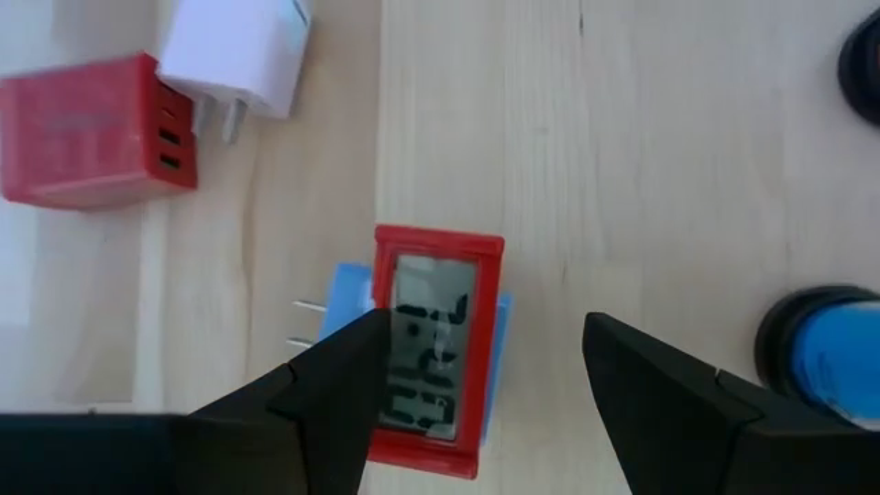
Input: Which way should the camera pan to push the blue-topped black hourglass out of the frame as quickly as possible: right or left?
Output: Left
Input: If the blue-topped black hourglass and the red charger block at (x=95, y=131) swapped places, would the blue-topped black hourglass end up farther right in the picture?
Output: No
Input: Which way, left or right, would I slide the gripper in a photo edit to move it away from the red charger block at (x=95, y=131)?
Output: Right
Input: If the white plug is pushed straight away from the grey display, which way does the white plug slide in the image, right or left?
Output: Left
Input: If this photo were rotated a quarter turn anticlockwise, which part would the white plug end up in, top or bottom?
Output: Bottom
